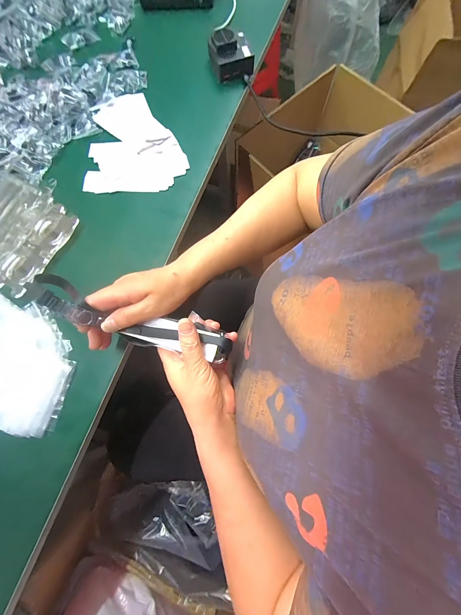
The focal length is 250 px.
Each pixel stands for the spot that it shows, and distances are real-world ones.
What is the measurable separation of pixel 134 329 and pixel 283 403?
0.645ft

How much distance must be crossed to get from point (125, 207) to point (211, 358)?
0.333 meters

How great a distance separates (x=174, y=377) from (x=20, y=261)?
315 mm

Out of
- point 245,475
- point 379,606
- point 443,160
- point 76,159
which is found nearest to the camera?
point 379,606

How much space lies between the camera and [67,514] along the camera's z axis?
59.1 cm

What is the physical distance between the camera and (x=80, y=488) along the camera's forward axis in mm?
631

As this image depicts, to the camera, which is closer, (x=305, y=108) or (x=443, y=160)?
(x=443, y=160)

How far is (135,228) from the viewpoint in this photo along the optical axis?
467mm

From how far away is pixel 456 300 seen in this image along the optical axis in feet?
0.431

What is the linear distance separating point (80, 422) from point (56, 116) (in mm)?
667

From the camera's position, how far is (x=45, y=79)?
1.594 feet

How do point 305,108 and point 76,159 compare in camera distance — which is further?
point 305,108

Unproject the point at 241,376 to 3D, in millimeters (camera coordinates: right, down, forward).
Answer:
(13, 85, 309)

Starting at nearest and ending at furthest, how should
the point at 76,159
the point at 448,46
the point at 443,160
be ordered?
the point at 443,160 < the point at 76,159 < the point at 448,46

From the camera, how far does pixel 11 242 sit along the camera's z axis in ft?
1.306

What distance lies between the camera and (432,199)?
6.09 inches

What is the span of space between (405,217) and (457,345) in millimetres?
88

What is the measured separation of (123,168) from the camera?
452 mm

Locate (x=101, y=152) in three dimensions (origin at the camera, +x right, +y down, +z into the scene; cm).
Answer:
(-23.8, -28.6, 46.2)

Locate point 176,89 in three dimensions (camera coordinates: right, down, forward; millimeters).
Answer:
(-105, -424, 488)

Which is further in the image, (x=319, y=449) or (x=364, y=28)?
(x=364, y=28)

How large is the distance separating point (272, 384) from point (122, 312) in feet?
0.613

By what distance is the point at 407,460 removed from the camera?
5.18 inches
